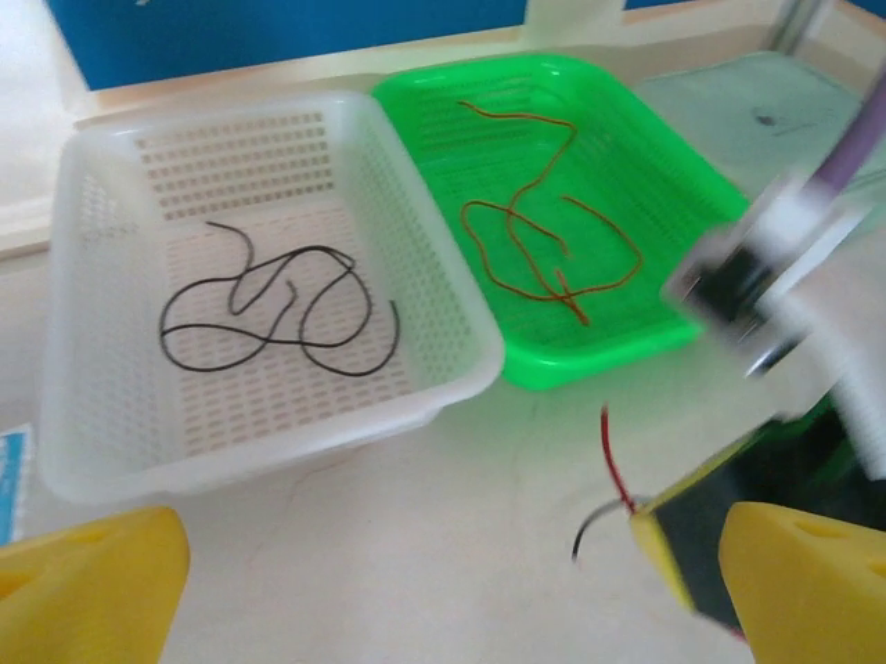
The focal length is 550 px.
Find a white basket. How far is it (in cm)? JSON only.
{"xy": [312, 169], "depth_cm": 53.8}
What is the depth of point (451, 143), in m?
0.606
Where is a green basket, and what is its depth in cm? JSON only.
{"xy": [626, 166], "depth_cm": 55.0}
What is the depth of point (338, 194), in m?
0.556
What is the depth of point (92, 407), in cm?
32.2
